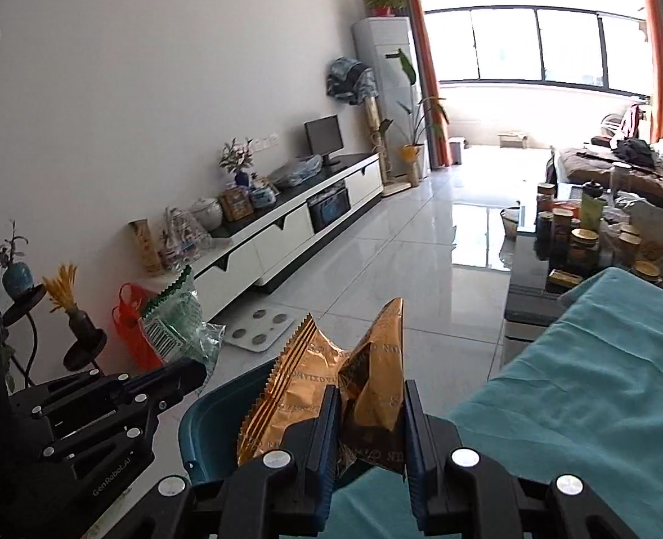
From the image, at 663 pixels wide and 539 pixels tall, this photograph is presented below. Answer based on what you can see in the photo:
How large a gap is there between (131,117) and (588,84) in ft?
16.704

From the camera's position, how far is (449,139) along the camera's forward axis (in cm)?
368.0

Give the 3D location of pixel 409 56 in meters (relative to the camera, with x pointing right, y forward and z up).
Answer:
(0.692, 2.869, 2.117)

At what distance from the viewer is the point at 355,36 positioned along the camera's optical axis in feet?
9.628

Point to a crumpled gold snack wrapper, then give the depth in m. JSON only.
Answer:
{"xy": [347, 375], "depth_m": 0.111}

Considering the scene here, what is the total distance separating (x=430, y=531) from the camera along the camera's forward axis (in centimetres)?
5.3

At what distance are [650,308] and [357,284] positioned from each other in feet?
5.256

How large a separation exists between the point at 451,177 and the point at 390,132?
0.773 metres

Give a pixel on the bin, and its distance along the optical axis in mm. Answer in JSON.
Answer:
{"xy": [207, 439], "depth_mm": 324}

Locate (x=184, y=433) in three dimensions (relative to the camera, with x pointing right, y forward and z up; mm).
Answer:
(-154, 299, -160)

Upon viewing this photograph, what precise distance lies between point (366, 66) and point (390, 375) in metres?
3.266

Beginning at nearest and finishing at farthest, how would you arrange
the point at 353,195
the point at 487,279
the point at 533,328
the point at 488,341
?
the point at 533,328
the point at 488,341
the point at 487,279
the point at 353,195

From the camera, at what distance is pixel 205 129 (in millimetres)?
1846

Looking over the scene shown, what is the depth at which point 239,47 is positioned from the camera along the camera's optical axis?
6.325 ft

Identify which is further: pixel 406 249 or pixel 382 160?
pixel 382 160

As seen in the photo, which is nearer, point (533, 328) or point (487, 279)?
point (533, 328)

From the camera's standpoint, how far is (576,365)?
215mm

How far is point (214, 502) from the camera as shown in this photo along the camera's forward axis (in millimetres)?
60

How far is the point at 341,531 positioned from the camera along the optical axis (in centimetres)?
15.5
